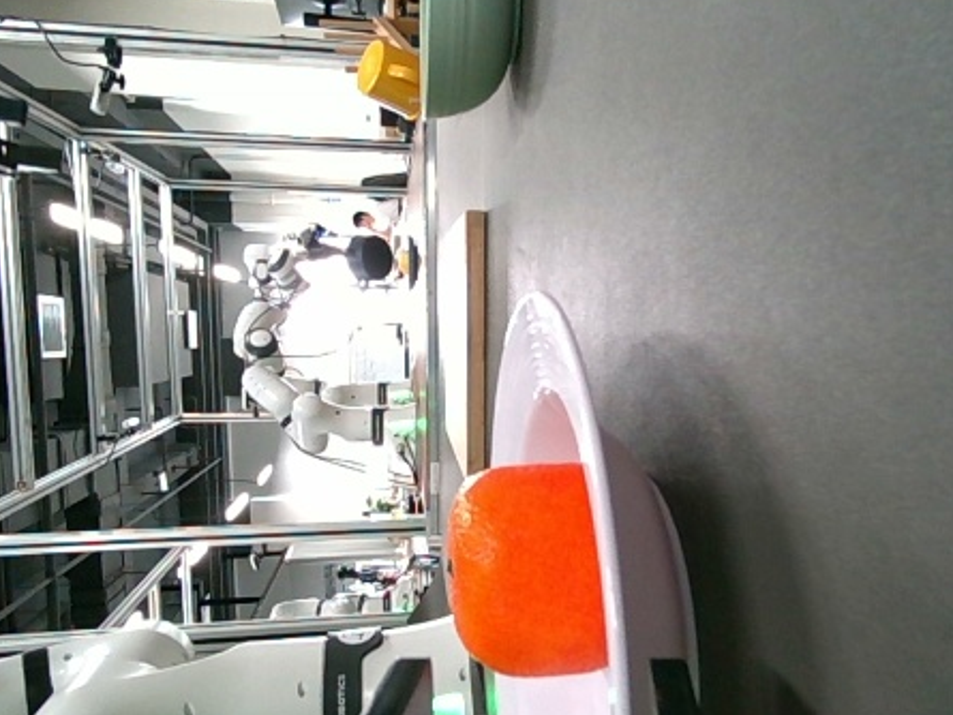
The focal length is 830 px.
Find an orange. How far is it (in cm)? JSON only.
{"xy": [527, 604], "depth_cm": 21.6}
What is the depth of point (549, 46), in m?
0.412
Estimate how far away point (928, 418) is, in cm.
12.4
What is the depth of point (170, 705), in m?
0.729
